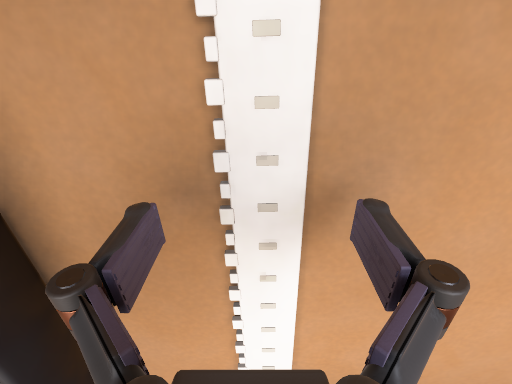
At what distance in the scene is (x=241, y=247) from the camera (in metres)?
0.178

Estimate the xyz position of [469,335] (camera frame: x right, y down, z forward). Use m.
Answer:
(0.185, 0.125, 0.232)

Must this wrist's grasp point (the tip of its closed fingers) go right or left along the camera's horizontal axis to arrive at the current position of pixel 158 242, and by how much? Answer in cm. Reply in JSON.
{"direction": "left", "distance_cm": 4.9}

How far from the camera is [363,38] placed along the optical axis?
11.9cm

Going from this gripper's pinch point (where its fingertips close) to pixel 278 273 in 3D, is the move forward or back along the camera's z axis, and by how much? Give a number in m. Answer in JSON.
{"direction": "forward", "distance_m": 0.055}

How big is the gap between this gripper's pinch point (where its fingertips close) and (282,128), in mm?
48

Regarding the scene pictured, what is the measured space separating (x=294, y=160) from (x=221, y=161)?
0.130ft

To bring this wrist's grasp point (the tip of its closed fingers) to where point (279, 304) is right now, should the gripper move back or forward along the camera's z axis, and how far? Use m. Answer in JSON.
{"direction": "forward", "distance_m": 0.072}

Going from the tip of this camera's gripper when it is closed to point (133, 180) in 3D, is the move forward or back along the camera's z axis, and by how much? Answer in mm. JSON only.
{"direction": "forward", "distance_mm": 22}

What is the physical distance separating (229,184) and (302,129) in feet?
0.166

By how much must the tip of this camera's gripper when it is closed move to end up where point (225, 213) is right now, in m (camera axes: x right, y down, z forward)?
(-0.019, -0.001, 0.027)

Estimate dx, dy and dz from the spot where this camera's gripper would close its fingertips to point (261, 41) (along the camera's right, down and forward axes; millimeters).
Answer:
(2, -80, -19)

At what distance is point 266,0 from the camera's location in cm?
11.0

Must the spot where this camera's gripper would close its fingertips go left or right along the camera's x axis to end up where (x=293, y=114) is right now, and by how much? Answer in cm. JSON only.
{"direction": "right", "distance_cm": 1.8}

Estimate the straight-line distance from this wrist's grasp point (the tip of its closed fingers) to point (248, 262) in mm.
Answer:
61

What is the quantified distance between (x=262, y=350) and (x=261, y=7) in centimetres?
25.3

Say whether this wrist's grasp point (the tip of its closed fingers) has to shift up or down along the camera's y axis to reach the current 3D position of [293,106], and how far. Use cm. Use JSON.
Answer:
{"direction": "up", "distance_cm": 5.6}

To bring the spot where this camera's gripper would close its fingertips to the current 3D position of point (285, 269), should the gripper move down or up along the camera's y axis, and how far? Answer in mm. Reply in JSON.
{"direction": "down", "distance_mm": 40}

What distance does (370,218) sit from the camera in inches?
4.50

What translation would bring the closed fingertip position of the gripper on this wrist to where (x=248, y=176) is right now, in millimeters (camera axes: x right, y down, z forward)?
(-4, -23, 15)
